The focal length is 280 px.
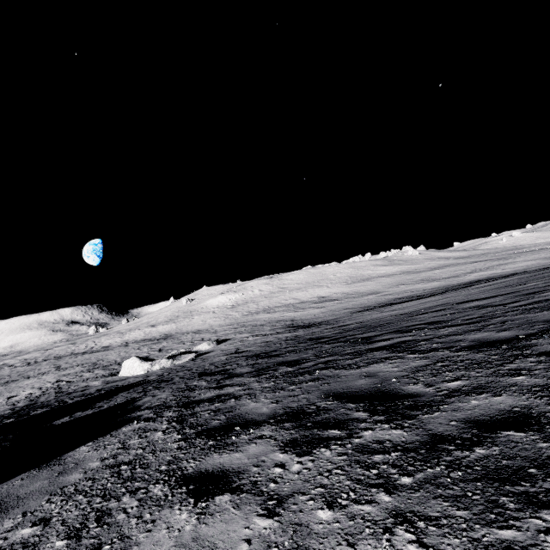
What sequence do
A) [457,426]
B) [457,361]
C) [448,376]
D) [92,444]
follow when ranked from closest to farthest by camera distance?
[457,426]
[448,376]
[457,361]
[92,444]

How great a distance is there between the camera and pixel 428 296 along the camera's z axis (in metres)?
24.4

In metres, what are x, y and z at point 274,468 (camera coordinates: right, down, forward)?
(0.00, 1.54, 2.19)

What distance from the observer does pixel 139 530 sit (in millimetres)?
1844

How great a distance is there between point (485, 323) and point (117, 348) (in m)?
47.4

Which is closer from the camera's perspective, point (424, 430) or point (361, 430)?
point (424, 430)

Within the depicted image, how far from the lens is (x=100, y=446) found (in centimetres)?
399

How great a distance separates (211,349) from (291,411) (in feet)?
69.2

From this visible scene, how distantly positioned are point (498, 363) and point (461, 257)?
293ft

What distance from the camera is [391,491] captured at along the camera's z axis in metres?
1.62

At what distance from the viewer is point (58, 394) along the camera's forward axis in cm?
1711

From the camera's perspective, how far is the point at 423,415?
246cm

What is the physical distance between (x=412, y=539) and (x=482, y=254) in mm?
95623

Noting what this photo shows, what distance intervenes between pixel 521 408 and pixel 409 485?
4.21ft

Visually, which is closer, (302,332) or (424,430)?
(424,430)

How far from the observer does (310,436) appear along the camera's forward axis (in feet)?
8.54

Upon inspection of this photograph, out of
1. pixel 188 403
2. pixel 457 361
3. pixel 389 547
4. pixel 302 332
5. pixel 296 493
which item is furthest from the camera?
pixel 302 332

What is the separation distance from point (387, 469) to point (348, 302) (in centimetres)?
3895

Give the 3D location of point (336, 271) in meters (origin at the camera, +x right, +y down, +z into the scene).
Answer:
(17.02, -0.83, 76.19)

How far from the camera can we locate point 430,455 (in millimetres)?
1874

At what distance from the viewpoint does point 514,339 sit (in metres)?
4.14

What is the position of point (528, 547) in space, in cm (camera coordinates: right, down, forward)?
(103, 111, 112)

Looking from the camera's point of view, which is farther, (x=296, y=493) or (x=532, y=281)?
(x=532, y=281)
